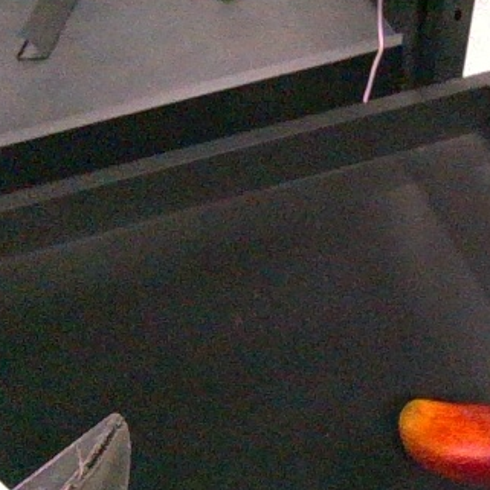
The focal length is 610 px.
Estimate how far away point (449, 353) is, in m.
0.59
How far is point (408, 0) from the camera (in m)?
0.76
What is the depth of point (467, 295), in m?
0.63
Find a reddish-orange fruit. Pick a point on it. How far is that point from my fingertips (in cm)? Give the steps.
Where the fingertips would meet: pixel (375, 441), depth ≈ 10.0 cm
Reddish-orange fruit: pixel (472, 443), depth ≈ 48.7 cm
Ahead = object depth − fingertip depth = 48.7 − 10.0 = 38.7 cm
Right of the fingertips ≈ 10.8 cm
Down from the fingertips ≈ 8.9 cm
Distance = √(ahead² + right² + down²) = √(38.7² + 10.8² + 8.9²) = 41.2 cm
